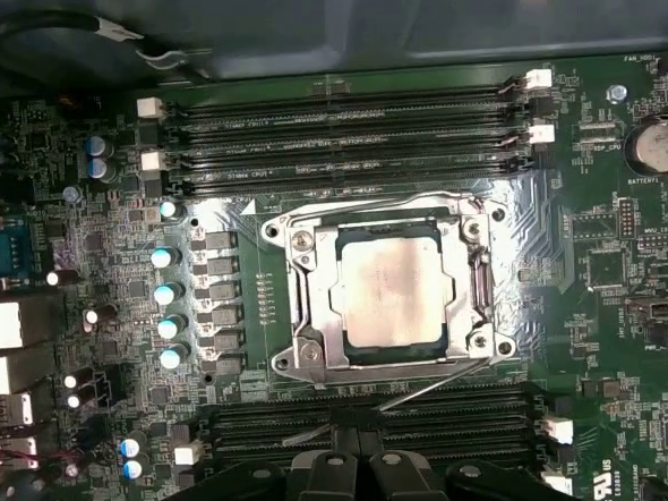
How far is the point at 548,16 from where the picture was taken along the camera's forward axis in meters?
0.15

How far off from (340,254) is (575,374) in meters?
0.12

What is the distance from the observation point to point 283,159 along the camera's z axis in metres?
0.19

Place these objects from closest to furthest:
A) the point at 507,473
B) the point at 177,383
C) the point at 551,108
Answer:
the point at 507,473 < the point at 551,108 < the point at 177,383

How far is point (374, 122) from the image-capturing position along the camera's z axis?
0.18 meters

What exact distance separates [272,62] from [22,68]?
0.289 ft

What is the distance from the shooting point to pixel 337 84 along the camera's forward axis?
0.19m

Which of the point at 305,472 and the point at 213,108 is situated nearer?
the point at 305,472

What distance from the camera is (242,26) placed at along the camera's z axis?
15.1 centimetres

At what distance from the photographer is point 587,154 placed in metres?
0.19

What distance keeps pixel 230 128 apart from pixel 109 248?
72 millimetres

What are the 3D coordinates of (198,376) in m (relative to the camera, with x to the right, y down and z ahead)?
(-0.058, 0.054, 0.191)

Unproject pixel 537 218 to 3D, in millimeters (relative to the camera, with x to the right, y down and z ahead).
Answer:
(86, -14, 189)

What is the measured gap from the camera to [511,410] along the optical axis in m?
0.19

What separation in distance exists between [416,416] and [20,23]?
0.637 feet

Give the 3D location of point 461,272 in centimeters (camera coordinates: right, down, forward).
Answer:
(5.2, 0.9, 18.3)

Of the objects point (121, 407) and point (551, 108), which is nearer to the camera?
point (551, 108)

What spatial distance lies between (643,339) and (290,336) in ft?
0.50

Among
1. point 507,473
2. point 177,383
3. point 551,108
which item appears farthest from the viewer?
point 177,383

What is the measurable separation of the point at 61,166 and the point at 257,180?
0.275ft

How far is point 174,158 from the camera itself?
17.6 cm

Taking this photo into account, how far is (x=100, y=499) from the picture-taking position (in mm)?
192
